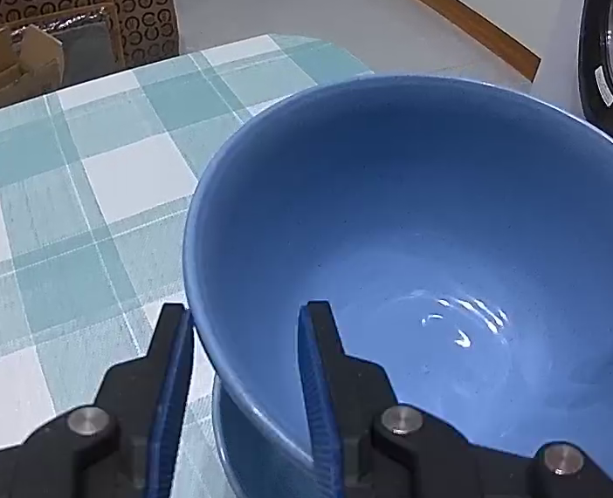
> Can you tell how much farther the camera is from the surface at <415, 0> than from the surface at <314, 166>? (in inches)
53.8 in.
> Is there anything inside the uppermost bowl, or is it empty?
Empty
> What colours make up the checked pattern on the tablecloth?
Teal green and white
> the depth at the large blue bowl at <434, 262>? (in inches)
8.6 in.
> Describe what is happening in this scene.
A two-fingered gripper is positioned with its jaws on either side of the rim of a glossy, rounded vessel, which is tilted above another similar one. They are on a table covered with a checked cloth. A cardboard box and part of the floor can be seen in the background.
